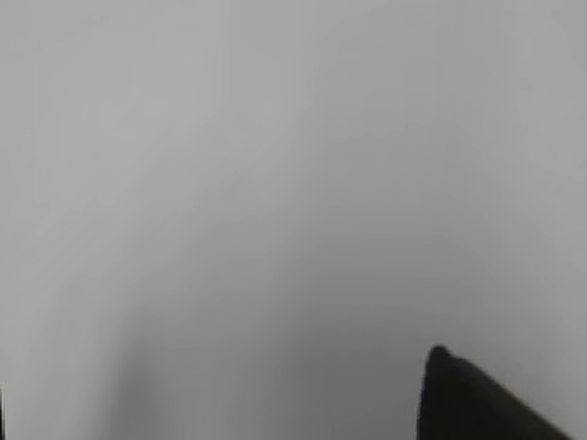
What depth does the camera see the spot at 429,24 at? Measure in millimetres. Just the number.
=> 259
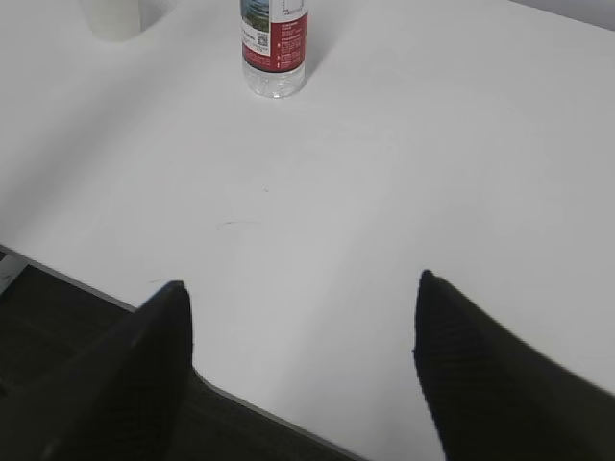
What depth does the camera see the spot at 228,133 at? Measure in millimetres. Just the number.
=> 453
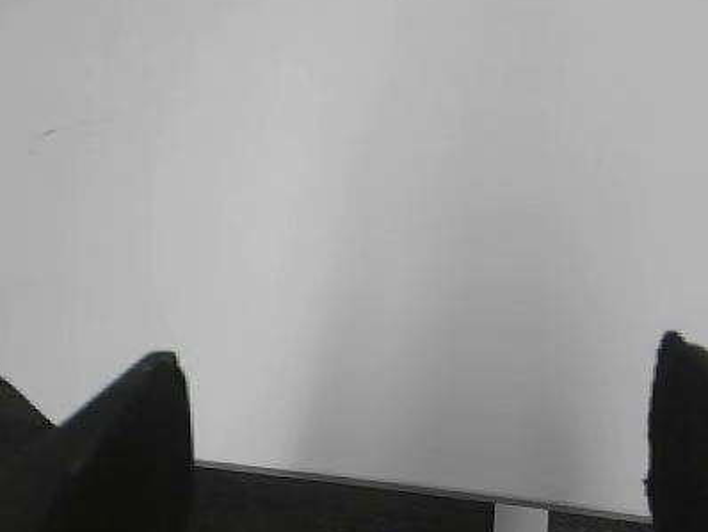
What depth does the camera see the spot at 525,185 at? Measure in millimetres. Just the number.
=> 355
